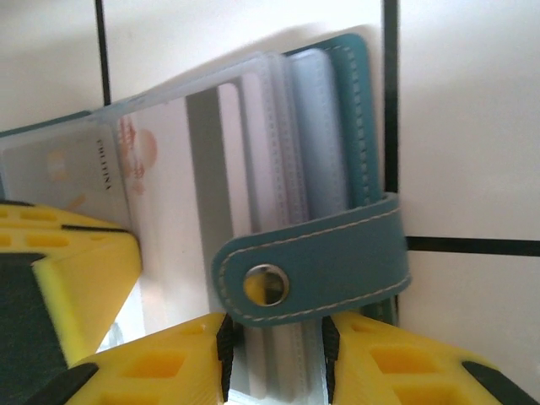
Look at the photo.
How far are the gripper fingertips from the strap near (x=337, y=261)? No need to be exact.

It's 3 centimetres.

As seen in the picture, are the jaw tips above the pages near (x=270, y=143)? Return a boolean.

False.

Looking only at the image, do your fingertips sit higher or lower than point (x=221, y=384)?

The fingertips are higher in the image.

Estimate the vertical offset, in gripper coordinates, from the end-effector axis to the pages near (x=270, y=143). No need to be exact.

It's 5 centimetres up.

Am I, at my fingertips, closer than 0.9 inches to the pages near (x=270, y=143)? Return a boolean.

false

